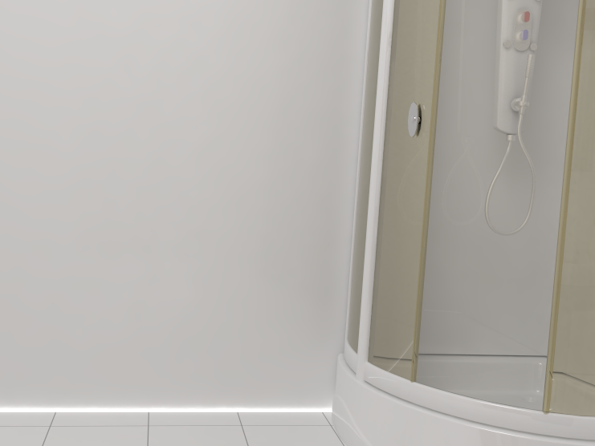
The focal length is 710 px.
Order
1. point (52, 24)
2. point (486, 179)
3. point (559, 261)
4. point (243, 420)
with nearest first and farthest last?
point (559, 261) < point (52, 24) < point (243, 420) < point (486, 179)

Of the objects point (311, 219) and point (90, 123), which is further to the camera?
point (311, 219)

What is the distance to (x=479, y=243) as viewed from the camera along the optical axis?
2847mm

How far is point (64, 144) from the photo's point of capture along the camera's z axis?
8.29 ft

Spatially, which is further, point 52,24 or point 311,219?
point 311,219

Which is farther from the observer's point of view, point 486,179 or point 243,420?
point 486,179

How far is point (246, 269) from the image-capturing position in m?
2.70

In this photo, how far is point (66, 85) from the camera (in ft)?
8.24

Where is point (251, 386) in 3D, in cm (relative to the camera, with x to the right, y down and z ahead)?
(-18, 63, 274)

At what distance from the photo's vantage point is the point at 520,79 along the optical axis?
8.56 feet

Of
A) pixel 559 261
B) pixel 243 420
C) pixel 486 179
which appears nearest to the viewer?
pixel 559 261

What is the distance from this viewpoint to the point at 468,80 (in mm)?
2775

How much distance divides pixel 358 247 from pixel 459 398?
2.23 feet

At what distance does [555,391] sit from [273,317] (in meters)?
1.09

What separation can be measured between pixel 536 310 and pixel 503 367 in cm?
28

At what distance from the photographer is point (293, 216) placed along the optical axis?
2715 millimetres

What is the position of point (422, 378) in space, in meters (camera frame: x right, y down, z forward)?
(0.49, 0.60, 2.79)

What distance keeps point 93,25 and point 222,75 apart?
0.49m

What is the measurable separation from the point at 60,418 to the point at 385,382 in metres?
1.16

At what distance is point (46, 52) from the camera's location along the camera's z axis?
2.49 m

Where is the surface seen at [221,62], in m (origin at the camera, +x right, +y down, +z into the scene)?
(-0.28, -0.59, 2.61)

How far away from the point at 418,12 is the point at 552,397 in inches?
47.8

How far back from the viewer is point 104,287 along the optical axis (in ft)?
8.53
